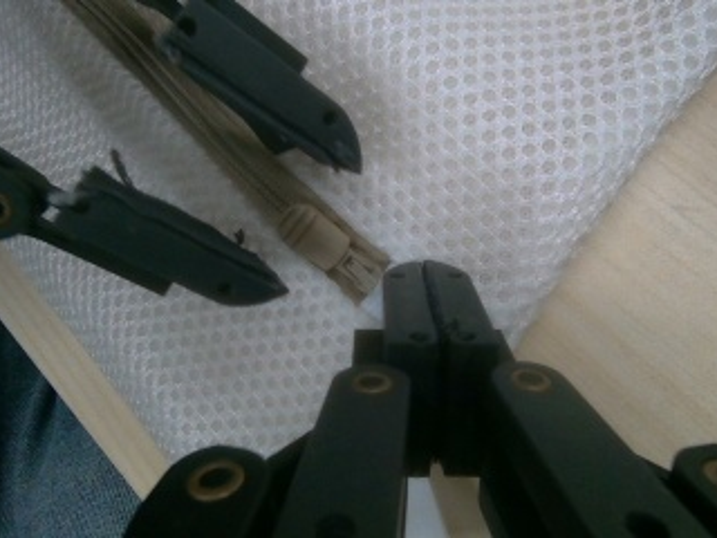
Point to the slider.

<314, 236>

